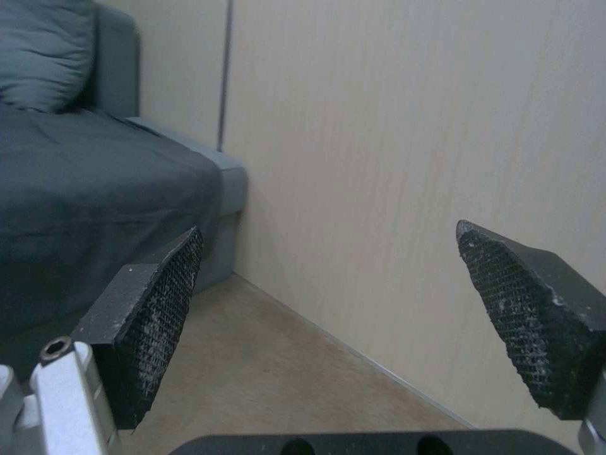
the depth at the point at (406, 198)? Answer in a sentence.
Relative to the camera, the point at (406, 198) sits at a depth of 680 mm.
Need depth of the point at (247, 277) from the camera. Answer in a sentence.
The point at (247, 277) lies at roughly 1018 mm from the camera.
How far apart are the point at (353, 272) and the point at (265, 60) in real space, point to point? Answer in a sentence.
The point at (353, 272) and the point at (265, 60) sit about 469 mm from each other.
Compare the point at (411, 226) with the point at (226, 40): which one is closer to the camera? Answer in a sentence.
Comparing the point at (411, 226) and the point at (226, 40), the smaller distance from the camera belongs to the point at (411, 226).
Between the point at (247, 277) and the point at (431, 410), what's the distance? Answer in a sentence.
Measured point to point, the point at (247, 277) and the point at (431, 410) are 612 mm apart.
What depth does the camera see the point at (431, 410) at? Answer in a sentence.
From the viewpoint of this photo, the point at (431, 410) is 796 mm away.
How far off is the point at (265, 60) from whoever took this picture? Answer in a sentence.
Relative to the camera, the point at (265, 60) sits at a depth of 789 mm.
